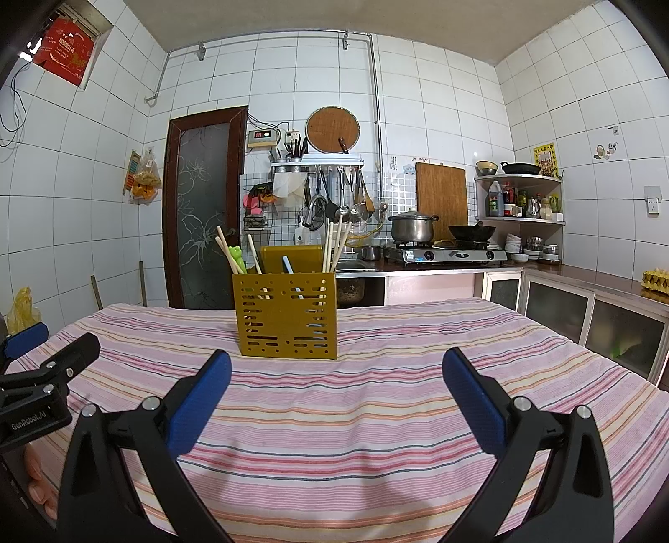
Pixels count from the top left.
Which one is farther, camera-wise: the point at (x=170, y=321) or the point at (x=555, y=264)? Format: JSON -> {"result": "point at (x=555, y=264)"}
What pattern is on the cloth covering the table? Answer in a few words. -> Multicoloured stripes
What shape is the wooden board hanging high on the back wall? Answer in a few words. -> Round
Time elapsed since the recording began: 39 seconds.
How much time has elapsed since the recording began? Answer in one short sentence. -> 39 seconds have elapsed since the recording began.
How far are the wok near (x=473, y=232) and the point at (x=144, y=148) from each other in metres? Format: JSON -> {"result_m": 2.43}
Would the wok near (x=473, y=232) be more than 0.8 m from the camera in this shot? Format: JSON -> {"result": true}
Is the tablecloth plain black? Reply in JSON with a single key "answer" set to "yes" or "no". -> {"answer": "no"}
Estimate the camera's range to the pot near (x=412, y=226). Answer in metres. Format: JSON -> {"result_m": 1.33}
